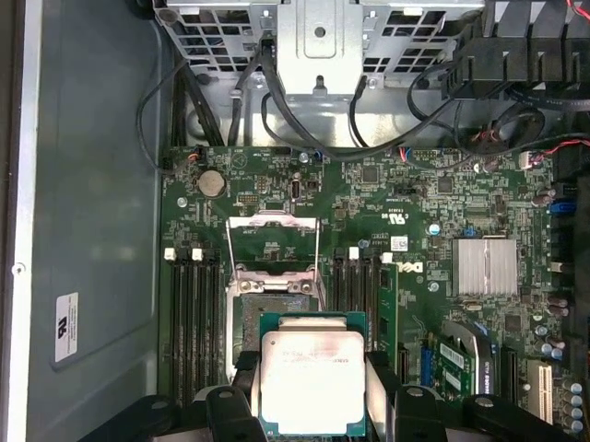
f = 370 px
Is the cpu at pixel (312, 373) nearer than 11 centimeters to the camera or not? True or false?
false
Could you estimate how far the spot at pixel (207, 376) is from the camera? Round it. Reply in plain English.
About 28 centimeters from the camera.
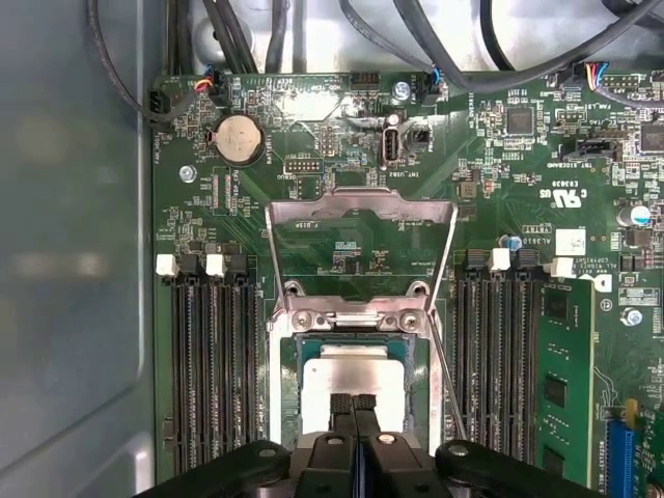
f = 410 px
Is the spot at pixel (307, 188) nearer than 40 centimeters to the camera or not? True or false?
true
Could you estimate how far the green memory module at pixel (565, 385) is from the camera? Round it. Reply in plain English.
About 16 centimeters from the camera.
